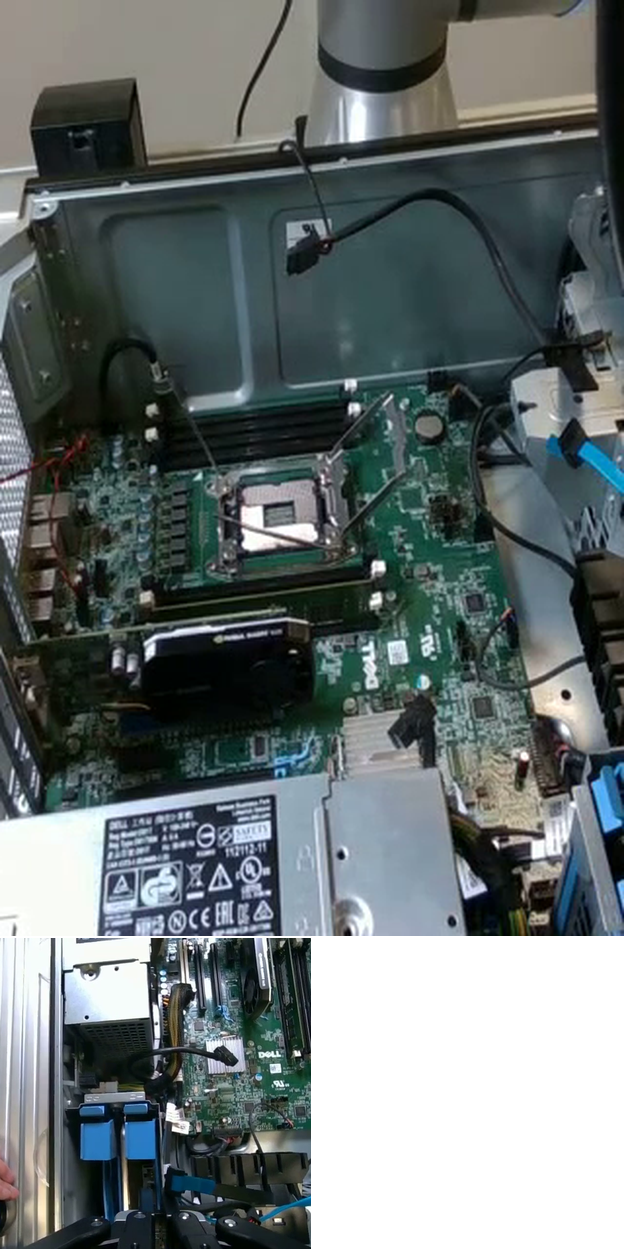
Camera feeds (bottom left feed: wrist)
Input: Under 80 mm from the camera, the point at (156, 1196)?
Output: no
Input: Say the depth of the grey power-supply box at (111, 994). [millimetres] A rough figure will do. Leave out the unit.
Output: 192
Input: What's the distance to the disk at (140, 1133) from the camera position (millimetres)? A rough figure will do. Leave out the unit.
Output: 185
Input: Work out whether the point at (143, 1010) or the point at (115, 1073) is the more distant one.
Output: point at (115, 1073)
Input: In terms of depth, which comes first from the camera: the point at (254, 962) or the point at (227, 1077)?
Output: point at (254, 962)
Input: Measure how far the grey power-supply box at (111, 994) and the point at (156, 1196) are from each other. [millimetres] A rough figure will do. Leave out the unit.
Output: 150
